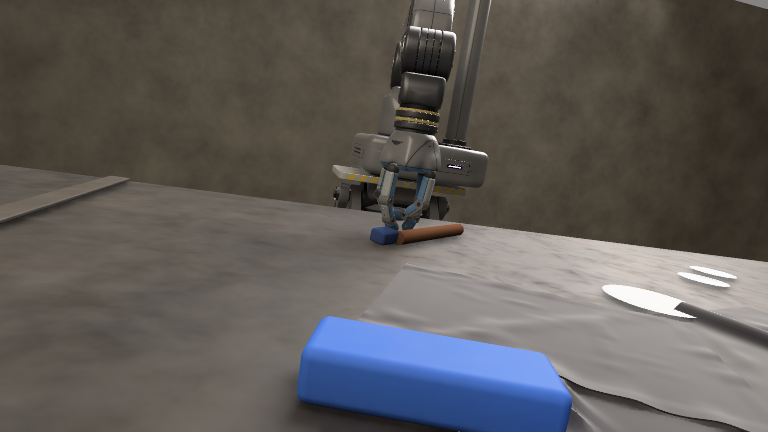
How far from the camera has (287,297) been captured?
1.210 feet

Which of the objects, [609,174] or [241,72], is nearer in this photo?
[241,72]

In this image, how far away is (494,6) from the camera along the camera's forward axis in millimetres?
2788

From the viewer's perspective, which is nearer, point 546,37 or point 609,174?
point 546,37

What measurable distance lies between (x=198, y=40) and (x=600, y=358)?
2.669m

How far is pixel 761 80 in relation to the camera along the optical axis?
3235mm

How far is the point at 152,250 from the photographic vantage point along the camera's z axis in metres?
0.433

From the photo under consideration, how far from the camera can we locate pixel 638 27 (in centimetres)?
298.9

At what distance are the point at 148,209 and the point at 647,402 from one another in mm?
569

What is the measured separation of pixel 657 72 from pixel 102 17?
129.61 inches

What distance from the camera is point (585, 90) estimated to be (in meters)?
2.997

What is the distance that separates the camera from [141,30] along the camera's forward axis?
245.5cm

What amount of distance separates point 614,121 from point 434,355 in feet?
10.748

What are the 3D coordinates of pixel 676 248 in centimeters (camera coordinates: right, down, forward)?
(208.1, 23.1, 335.2)

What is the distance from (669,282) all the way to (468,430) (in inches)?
22.74

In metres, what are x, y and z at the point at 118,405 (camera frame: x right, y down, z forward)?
(-0.116, 0.083, 0.206)

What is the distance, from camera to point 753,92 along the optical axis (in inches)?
127.56

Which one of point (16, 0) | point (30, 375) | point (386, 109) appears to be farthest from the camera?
point (16, 0)

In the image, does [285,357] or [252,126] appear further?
[252,126]

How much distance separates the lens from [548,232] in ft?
10.271

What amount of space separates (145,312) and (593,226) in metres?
3.286

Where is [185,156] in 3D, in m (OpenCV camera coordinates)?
(-1.099, -0.329, 2.608)

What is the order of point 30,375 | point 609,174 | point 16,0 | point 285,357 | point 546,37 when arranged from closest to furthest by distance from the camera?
point 30,375
point 285,357
point 16,0
point 546,37
point 609,174
